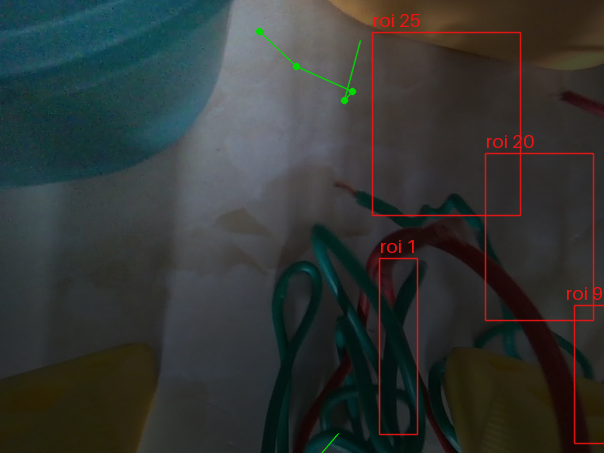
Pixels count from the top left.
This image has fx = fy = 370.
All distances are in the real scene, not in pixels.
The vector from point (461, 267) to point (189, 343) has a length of 3.4 inches.
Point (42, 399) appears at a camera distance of 2.8 inches.
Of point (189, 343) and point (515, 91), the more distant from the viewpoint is point (515, 91).
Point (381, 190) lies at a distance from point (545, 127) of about 2.9 inches.
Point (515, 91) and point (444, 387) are 4.4 inches apart.
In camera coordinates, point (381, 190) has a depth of 4.7 inches.
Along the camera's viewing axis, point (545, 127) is 5.5 inches out.
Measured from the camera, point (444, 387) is 3.7 inches away.
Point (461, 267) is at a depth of 4.8 inches.
